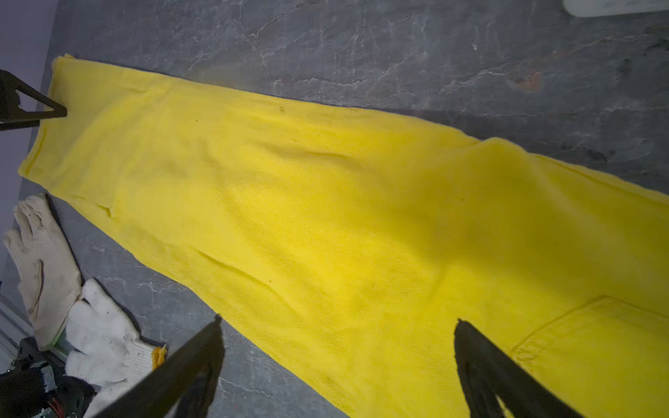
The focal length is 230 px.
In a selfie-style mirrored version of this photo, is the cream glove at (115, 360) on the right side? yes
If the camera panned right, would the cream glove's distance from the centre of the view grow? yes
